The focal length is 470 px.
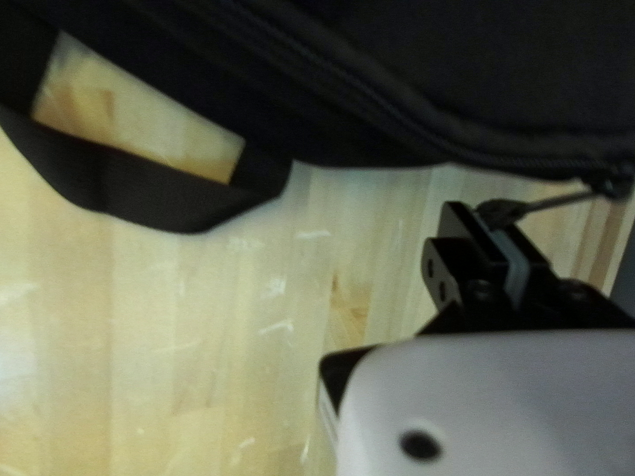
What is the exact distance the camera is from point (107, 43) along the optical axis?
15.8 cm

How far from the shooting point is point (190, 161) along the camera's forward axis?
0.189 metres

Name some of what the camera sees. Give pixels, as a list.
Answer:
- zipper [367,93]

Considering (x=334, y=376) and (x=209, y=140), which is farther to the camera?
(x=209, y=140)

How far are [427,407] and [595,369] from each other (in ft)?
0.094

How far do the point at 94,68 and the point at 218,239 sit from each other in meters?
0.085

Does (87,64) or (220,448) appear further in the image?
(220,448)

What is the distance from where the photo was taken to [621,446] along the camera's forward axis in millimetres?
66

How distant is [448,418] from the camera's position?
69 millimetres

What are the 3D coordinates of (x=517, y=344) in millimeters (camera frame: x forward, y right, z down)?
(81, 34, 18)

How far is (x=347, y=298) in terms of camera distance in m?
0.259

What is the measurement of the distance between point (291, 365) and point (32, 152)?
16.2 cm

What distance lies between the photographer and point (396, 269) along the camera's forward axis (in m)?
0.272

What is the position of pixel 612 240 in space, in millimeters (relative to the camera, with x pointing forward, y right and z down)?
(392, 239, 2)

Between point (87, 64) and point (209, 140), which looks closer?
point (87, 64)

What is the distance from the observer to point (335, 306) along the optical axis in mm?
256

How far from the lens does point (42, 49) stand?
0.151 meters

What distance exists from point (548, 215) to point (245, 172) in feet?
0.772
